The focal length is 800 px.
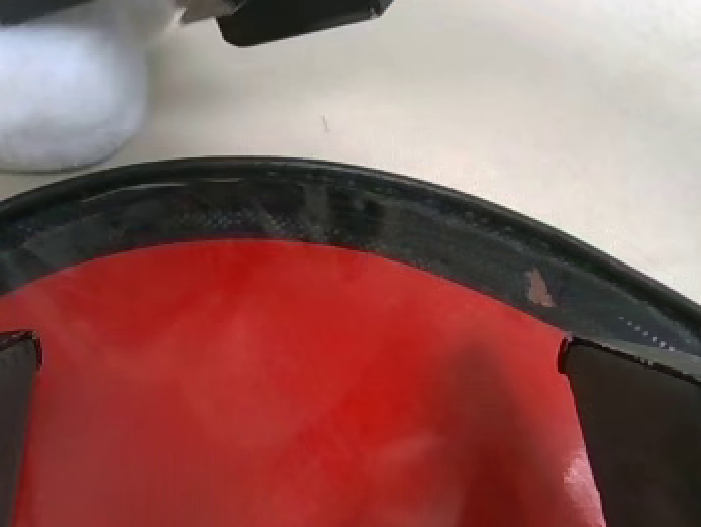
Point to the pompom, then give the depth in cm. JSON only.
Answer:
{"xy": [9, 89], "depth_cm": 13.3}

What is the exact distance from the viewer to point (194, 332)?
11.8 cm

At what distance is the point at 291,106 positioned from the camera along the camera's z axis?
0.177 meters

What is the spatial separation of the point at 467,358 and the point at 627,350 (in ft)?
0.098

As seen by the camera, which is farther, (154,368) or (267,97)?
(267,97)

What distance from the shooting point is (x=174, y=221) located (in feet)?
0.420

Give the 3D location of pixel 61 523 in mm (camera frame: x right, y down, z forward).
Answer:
(-36, 33, 96)

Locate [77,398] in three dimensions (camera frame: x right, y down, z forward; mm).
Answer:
(-38, 19, 107)

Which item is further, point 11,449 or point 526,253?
point 526,253

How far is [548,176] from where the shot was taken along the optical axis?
0.180 metres

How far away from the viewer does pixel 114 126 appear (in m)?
0.146

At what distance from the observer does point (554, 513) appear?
0.111 metres

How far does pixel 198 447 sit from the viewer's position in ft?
0.350

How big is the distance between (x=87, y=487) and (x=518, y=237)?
84 millimetres

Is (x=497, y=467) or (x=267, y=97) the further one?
(x=267, y=97)

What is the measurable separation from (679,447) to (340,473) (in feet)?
0.146

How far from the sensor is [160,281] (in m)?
0.122

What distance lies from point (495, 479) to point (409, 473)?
1.2 centimetres
